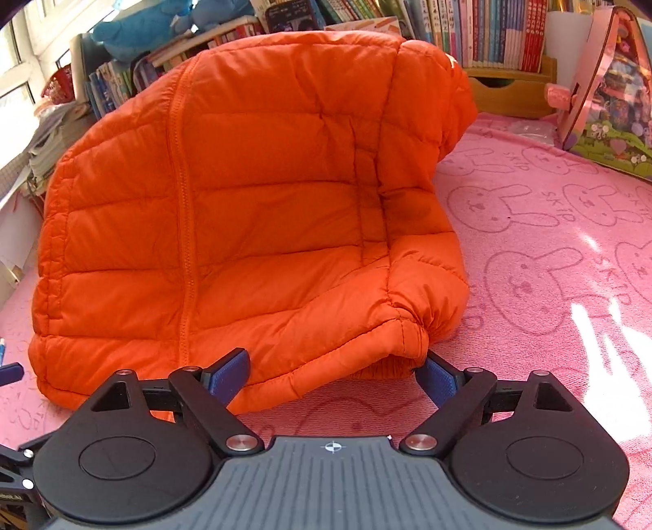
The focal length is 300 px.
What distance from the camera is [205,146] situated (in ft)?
0.605

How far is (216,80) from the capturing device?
0.169 meters

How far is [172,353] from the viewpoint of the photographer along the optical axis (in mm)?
193

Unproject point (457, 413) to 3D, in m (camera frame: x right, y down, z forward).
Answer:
(0.031, 0.033, 0.067)

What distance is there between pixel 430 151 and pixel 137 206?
0.720 feet

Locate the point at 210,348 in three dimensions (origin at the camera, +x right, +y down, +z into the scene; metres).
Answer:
(-0.078, 0.043, 0.178)

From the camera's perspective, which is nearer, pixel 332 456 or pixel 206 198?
pixel 332 456

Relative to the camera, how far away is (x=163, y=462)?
45 millimetres

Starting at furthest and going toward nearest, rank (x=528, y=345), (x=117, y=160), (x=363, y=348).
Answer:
(x=117, y=160) > (x=528, y=345) > (x=363, y=348)

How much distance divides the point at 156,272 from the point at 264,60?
176mm

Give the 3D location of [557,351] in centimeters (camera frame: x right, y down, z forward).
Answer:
(13.8, 4.4, 14.7)

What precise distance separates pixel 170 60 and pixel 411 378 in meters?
0.608

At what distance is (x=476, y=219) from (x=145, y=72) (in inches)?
23.49

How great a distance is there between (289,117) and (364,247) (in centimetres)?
10.6

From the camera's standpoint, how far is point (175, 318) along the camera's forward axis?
0.674 ft

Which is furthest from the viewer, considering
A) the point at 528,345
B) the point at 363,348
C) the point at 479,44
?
the point at 479,44

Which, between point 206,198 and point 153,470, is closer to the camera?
point 153,470

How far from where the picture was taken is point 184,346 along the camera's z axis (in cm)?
19.3

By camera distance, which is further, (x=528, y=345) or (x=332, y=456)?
(x=528, y=345)

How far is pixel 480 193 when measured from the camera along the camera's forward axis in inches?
10.63

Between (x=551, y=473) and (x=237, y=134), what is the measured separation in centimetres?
22.7

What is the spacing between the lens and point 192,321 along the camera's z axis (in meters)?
0.200

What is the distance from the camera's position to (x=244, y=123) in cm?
18.2
